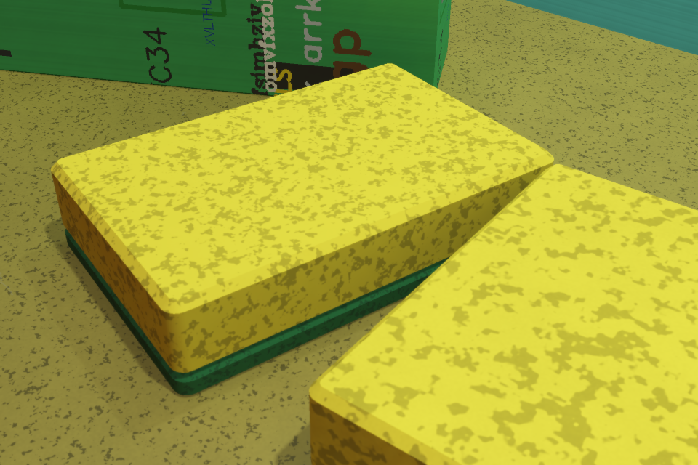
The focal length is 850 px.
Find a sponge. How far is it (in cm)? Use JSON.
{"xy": [285, 216], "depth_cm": 20.2}
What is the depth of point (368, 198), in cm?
20.8
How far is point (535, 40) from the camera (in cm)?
36.0
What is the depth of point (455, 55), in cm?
34.6
